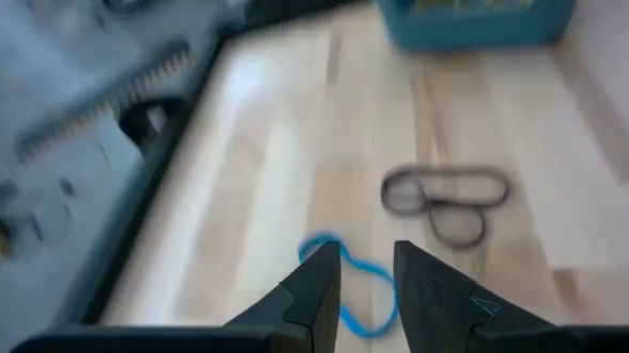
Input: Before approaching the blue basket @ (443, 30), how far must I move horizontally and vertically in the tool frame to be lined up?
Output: 0.072 m right and 0.085 m up
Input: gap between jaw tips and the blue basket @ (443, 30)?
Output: about 0.227 m
